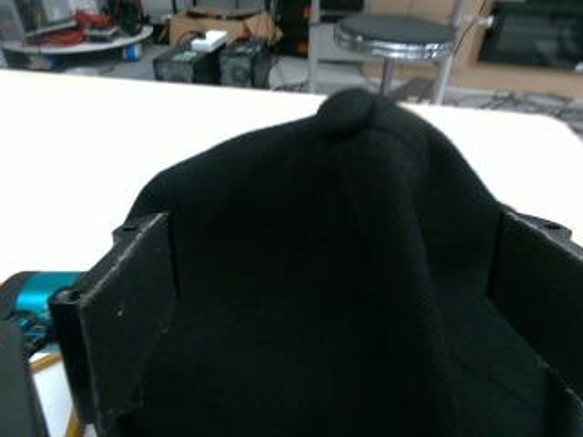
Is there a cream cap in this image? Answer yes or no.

no

